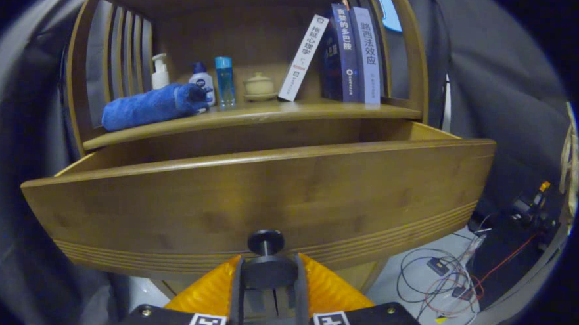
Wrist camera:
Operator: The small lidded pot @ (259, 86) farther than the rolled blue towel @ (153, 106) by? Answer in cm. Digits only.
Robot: 19.3
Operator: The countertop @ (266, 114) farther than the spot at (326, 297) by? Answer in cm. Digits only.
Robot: 17.5
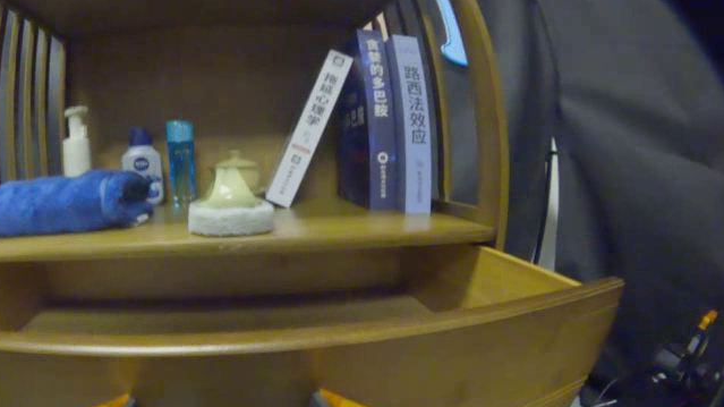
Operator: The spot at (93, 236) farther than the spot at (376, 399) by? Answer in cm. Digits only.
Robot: 12.0
